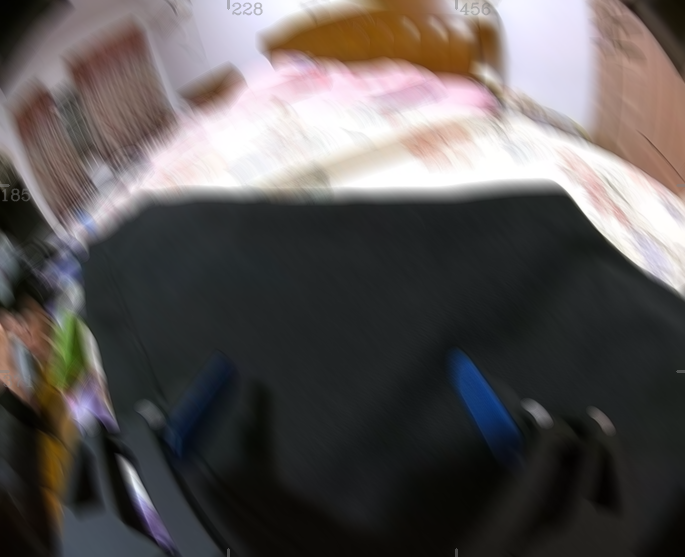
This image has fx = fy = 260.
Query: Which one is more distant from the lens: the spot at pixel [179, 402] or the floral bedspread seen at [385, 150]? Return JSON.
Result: {"answer": "floral bedspread seen at [385, 150]"}
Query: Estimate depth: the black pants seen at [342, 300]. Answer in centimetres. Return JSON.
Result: {"answer_cm": 15.5}
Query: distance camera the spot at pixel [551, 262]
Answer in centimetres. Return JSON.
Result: {"answer_cm": 11.8}
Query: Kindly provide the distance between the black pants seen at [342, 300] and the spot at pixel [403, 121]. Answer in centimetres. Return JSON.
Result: {"answer_cm": 32.5}
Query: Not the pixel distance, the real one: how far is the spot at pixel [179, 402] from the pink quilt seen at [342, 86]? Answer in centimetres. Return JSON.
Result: {"answer_cm": 122.0}
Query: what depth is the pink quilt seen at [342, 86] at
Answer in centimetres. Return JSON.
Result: {"answer_cm": 90.3}
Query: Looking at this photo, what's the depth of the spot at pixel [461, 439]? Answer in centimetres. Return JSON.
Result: {"answer_cm": 9.2}
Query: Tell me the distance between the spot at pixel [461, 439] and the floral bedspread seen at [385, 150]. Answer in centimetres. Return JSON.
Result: {"answer_cm": 27.6}
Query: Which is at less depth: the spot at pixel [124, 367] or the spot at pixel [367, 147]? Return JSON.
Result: {"answer": "spot at pixel [124, 367]"}
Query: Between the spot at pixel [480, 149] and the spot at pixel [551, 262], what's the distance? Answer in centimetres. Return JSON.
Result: {"answer_cm": 19.2}
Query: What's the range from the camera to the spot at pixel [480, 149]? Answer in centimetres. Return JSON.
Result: {"answer_cm": 24.4}
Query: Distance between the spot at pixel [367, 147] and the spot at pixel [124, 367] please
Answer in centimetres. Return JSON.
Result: {"answer_cm": 33.2}
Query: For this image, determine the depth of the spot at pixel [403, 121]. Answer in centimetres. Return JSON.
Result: {"answer_cm": 33.6}
